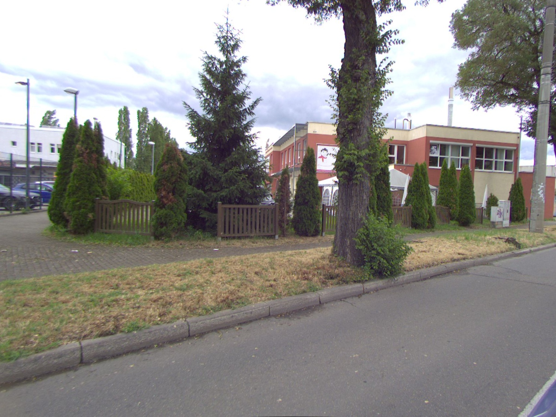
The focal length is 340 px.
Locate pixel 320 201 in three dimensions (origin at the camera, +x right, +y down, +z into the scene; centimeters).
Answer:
(151, -26, 1218)

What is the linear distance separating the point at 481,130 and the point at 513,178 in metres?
4.75

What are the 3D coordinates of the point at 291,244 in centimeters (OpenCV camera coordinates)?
(40, 103, 1034)

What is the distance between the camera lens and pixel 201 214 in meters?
10.5

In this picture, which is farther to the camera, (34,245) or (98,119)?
(98,119)

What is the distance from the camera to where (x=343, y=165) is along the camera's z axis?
20.9 ft

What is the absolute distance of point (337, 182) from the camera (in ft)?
21.2

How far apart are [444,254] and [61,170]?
11252 mm

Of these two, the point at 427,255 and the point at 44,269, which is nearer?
the point at 44,269

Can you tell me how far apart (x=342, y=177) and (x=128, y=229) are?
21.9ft

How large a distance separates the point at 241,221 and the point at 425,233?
860 centimetres

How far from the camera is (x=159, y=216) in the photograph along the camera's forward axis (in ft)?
31.1

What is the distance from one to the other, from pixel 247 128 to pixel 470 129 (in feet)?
72.2

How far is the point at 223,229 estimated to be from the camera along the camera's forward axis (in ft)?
34.1

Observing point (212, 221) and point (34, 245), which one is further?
point (212, 221)

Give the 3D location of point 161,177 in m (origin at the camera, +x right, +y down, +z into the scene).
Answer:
(-3.13, -0.82, 9.49)

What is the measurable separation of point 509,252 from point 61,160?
13.9m

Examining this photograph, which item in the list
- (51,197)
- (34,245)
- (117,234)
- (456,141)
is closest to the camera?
(34,245)

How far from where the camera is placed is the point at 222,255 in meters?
8.17

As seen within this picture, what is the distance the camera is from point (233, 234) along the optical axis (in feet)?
33.4

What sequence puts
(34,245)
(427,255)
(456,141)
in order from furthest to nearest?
(456,141), (34,245), (427,255)

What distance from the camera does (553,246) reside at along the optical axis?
1289cm

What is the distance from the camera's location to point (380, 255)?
6.42 metres
